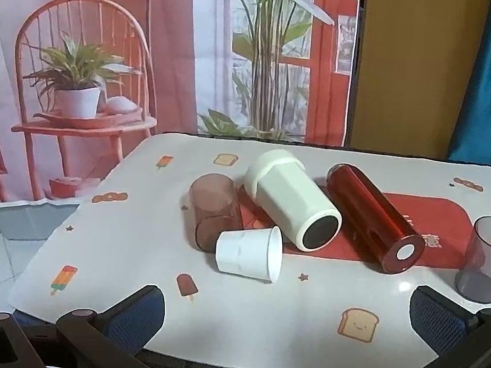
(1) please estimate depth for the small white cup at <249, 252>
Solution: Roughly 16.6 inches from the viewpoint.
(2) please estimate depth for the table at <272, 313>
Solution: Roughly 16.1 inches from the viewpoint.
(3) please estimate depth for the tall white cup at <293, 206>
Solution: Roughly 18.7 inches from the viewpoint.
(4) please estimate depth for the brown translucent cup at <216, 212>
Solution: Roughly 18.3 inches from the viewpoint.
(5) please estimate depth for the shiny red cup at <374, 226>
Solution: Roughly 18.9 inches from the viewpoint.
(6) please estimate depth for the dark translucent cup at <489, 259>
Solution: Roughly 15.2 inches from the viewpoint.
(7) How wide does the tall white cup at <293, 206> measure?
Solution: 2.9 inches, roughly.
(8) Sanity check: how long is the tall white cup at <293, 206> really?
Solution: It comes to about 5.9 inches.
